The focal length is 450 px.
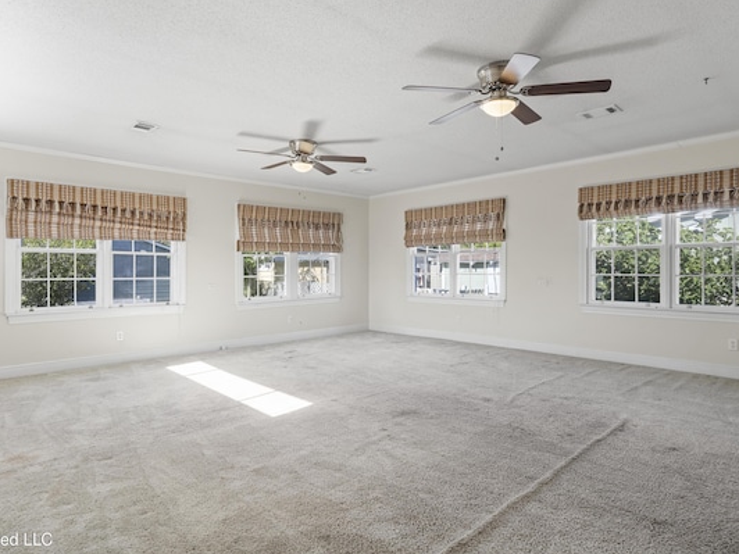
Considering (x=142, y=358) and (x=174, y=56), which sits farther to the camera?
(x=142, y=358)

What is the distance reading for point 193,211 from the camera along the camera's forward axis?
6620mm

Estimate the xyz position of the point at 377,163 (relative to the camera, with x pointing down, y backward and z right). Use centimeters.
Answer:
(-153, -609, 10)

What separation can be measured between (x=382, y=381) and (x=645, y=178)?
4041 millimetres

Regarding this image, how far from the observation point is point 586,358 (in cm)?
601

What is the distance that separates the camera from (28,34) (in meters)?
2.77

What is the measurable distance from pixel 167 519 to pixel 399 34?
3.00 m

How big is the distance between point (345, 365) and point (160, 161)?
359cm

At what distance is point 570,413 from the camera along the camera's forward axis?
3.86 metres

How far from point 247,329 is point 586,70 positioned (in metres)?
5.77

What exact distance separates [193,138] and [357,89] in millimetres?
2231

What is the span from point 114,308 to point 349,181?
3.80 meters

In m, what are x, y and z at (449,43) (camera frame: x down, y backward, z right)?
(-1.51, -2.91, 0.52)

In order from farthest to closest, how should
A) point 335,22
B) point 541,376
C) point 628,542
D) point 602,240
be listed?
point 602,240 > point 541,376 > point 335,22 > point 628,542

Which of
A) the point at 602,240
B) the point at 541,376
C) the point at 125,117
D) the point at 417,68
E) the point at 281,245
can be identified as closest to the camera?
the point at 417,68

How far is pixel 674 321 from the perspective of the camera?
17.6 feet

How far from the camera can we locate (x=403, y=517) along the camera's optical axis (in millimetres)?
2296

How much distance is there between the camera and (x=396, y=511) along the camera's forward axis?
235 cm

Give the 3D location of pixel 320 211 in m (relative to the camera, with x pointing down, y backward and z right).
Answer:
(-1.16, -8.03, -0.87)

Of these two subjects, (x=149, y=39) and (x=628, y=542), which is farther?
(x=149, y=39)

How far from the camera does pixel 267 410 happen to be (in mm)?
3983

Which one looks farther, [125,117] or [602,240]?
[602,240]

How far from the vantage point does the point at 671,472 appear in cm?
275
